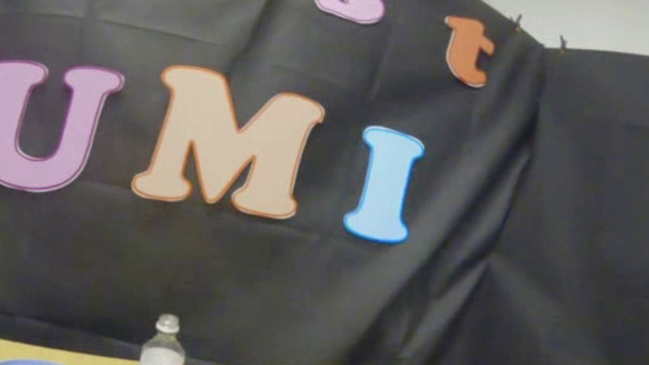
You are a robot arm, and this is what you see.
Operator: If I'm looking through this camera, how far away is the surface at (277, 161), in centimeters? Answer in a sentence.
Robot: It's roughly 91.7 centimetres from the lens.
Operator: What's the distance from my viewpoint to the surface at (20, 333), in centimeters? Tell me briefly.
Robot: Looks like 64.7 centimetres.
Operator: Estimate depth: the surface at (55, 150). I need it in centimeters. Tell me briefly.
Robot: 71.4 centimetres from the camera.
Operator: the surface at (473, 284) further from lens than the surface at (186, 307)
True or false?
Robot: True.
Operator: Do you think the surface at (17, 166) or the surface at (186, 10) is closer to the camera? Tell me briefly.
Robot: Should be the surface at (17, 166).
